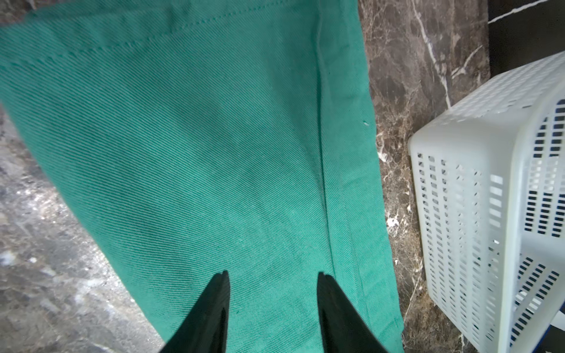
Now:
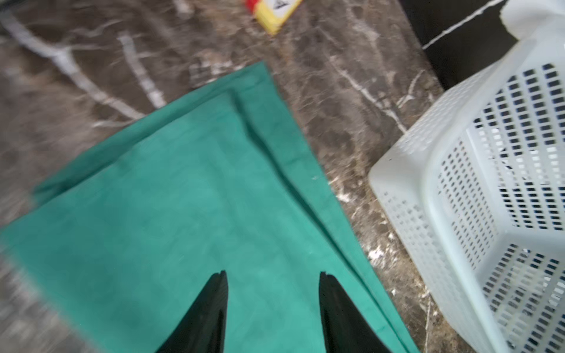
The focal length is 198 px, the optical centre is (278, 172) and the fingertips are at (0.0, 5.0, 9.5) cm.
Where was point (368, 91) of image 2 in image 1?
[432, 48]
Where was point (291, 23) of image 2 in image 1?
out of view
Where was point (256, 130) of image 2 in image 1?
[322, 44]
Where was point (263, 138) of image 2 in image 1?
[326, 57]
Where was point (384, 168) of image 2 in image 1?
[436, 132]
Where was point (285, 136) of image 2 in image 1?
[351, 65]
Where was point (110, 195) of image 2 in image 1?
[149, 54]
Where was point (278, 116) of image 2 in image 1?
[352, 36]
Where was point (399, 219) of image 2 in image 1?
[424, 191]
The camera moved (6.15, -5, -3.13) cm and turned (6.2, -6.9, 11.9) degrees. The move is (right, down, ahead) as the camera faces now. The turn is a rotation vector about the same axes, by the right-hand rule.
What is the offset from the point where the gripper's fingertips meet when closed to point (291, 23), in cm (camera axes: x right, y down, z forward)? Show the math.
Match in image 1: out of view, so can't triangulate
Depth: about 21.6 cm
Right of the camera: about 1.4 cm
Down from the camera: about -15.2 cm
From the fingertips = (right, down, depth) - fingertips = (1.4, -15.2, 21.6) - (0.0, 5.0, 9.5) = (1.4, -20.2, 12.1) cm
Between the fingers? no
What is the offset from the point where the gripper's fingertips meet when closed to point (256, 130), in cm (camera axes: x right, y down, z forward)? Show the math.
Match in image 1: (322, 44)
Lens distortion: small
Corrected for the turn = (322, 44) rotated by (-6.2, 6.9, -11.9) degrees = (319, 61)
Shift in y = 61 - 130 = -69 px
Pixels from centre = 61 - 172 = -111 px
Depth = (focal length * move down - pixels from centre * move ahead) / shift = (198 * (-5) - (-111) * (-3.13)) / (-69) = (-990 - 347.43) / (-69) = -1337.43 / (-69) = 19.4 cm
Right of the camera: about -2.1 cm
Down from the camera: about -3.8 cm
From the fingertips = (right, down, depth) - fingertips = (-2.1, -3.8, 19.4) - (0.0, 5.0, 9.5) = (-2.1, -8.8, 9.9) cm
Between the fingers? no
